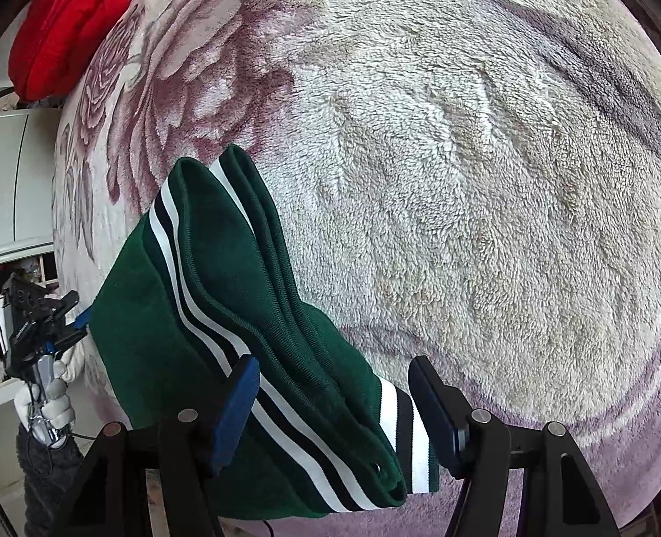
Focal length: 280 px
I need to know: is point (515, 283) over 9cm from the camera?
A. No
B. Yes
B

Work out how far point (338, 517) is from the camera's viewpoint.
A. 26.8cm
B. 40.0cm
A

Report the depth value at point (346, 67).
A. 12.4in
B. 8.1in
B

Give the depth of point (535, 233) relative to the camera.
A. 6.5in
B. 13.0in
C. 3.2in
A

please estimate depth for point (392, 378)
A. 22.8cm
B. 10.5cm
A

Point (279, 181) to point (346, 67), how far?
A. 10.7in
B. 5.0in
B

